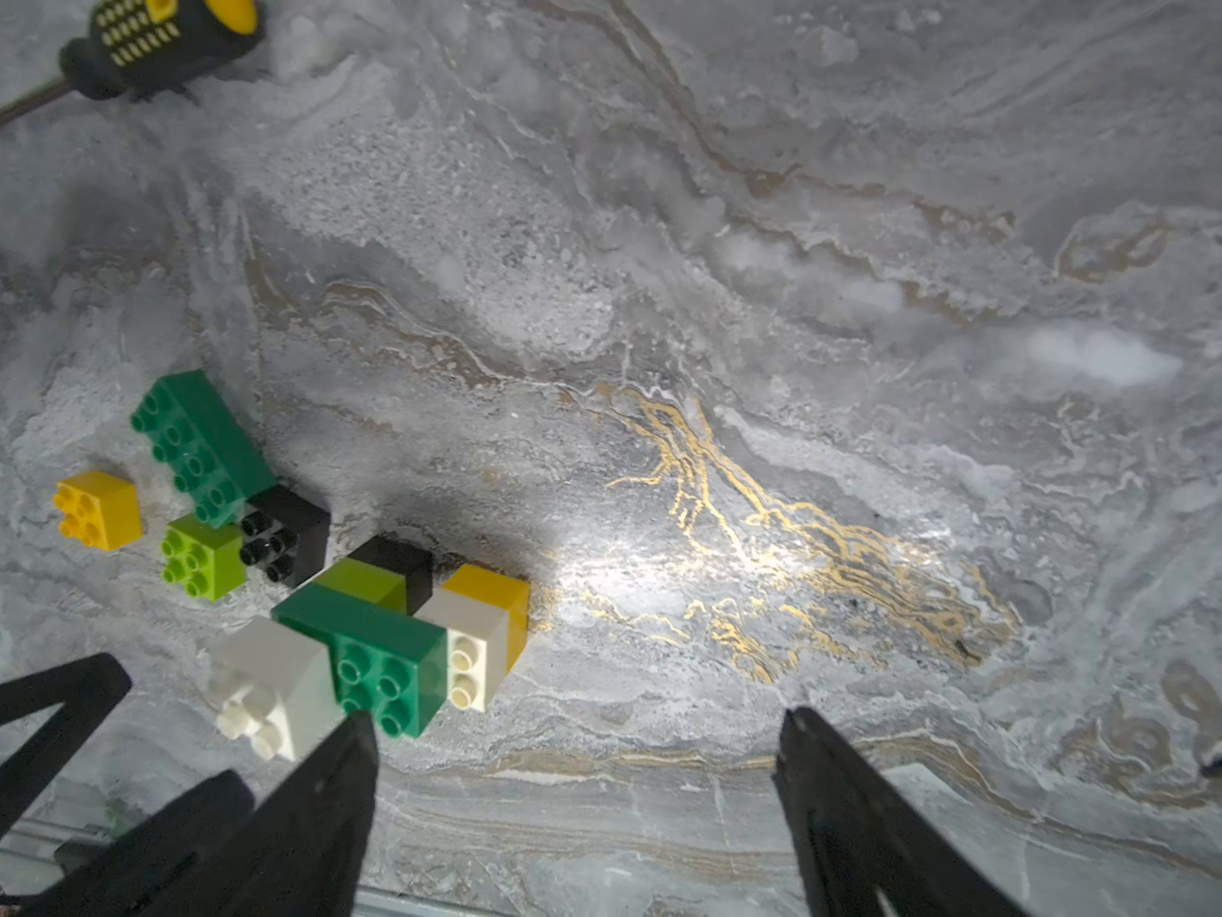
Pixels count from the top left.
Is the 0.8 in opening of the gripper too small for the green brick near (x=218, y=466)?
Yep.
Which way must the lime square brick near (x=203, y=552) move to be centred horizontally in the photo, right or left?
Right.
